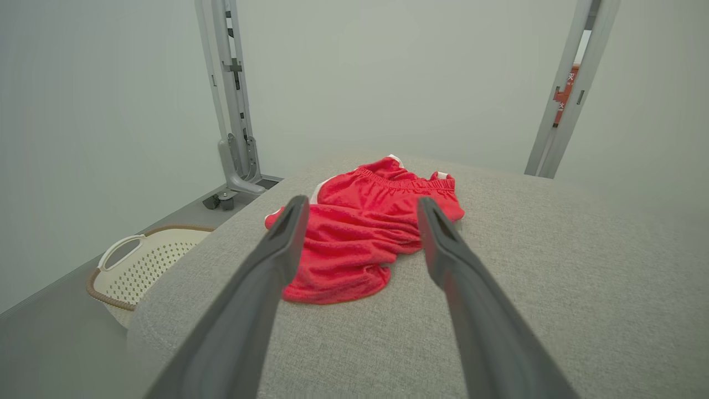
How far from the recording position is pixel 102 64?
0.608 metres

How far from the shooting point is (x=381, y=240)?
0.902 ft

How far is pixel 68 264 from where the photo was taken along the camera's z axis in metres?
0.623

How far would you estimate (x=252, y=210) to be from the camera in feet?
1.331

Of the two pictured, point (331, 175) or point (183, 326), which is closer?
point (183, 326)

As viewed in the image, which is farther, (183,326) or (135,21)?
(135,21)

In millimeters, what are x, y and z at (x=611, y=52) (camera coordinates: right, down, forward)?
(605, -328, 608)

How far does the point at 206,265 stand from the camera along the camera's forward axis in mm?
303

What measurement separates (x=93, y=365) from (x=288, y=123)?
82.8cm

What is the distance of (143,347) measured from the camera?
23.5cm

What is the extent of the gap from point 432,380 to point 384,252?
11.0 centimetres

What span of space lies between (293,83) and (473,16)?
579 mm

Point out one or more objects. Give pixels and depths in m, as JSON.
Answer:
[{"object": "red label", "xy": [565, 95], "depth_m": 0.686}, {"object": "grey metal post", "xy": [545, 150], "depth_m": 0.761}]

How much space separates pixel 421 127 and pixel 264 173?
0.682 m

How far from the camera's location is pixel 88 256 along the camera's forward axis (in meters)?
0.661

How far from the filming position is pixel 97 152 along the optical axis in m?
0.638

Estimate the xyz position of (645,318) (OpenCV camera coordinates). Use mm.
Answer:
(262, 116, 229)

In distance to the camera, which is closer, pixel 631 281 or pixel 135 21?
pixel 631 281
